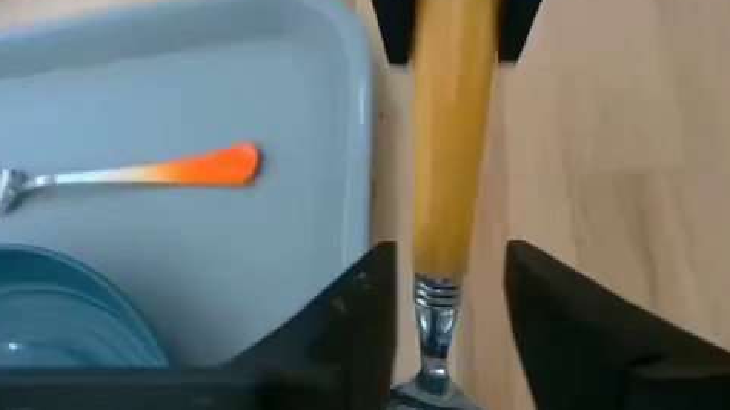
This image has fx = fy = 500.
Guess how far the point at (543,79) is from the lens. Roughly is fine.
Roughly 21cm.
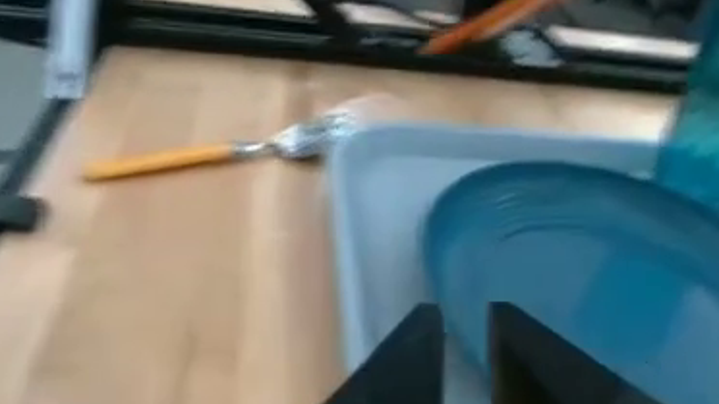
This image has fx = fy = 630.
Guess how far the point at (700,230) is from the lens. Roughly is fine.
Roughly 42cm.
